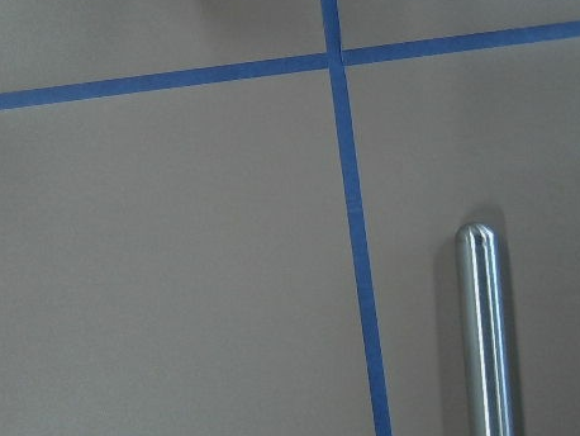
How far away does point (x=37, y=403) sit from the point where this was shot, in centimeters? 36.8 centimeters
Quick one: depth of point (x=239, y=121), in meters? 0.361 meters
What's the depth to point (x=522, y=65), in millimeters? 358 millimeters
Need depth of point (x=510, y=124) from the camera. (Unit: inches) 14.1 inches
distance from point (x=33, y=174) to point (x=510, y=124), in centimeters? 29.5 centimeters
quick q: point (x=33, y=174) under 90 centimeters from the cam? yes
